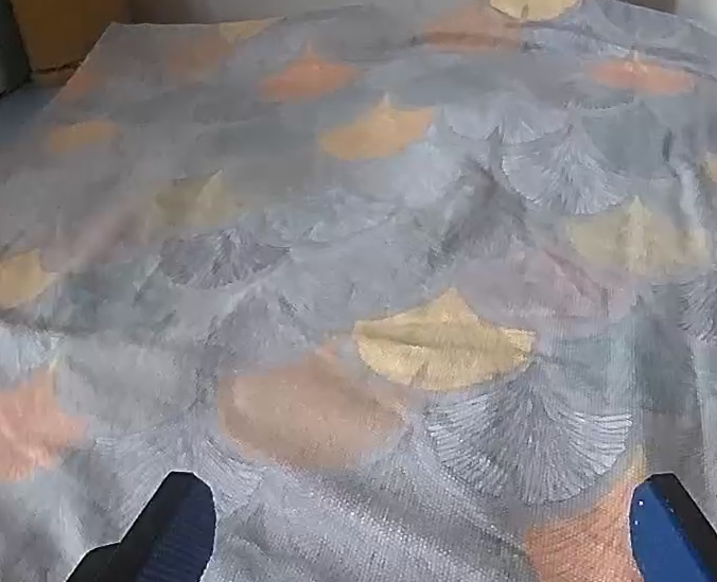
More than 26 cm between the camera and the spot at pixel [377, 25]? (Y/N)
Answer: Y
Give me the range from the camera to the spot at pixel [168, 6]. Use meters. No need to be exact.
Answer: Around 0.49 m.
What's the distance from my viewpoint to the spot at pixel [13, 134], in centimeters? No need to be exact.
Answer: Maybe 39 cm.
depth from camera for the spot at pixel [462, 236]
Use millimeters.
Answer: Close to 234 mm.
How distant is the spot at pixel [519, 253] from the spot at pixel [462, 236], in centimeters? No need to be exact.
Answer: That's roughly 2 cm.
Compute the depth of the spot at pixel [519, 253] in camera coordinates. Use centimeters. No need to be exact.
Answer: About 23 cm.
